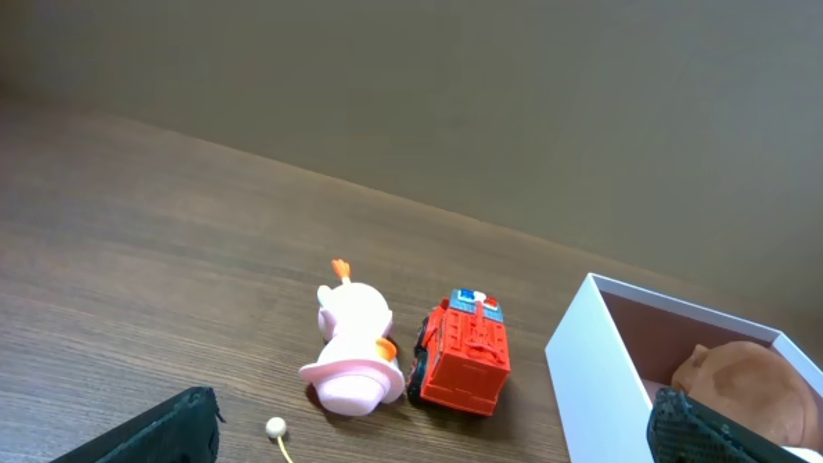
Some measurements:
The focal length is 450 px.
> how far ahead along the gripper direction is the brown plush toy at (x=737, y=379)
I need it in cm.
19.9
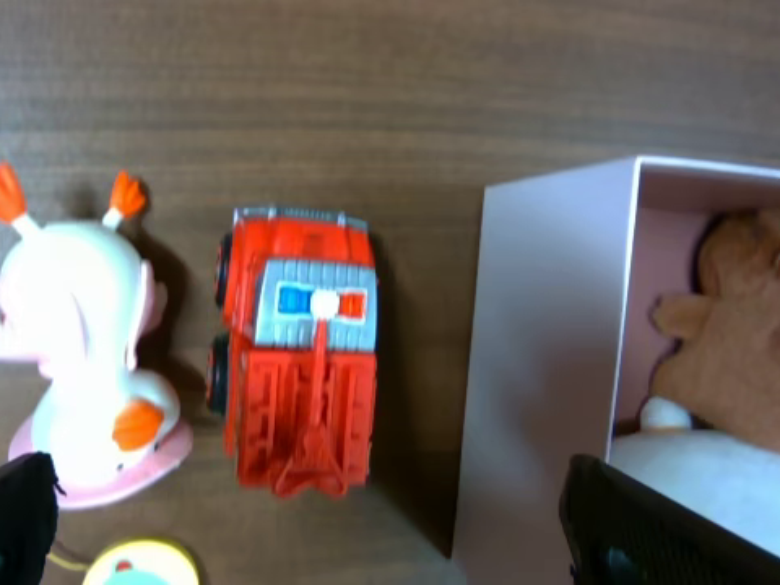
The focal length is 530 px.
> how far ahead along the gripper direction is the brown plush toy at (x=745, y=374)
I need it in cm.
12.5
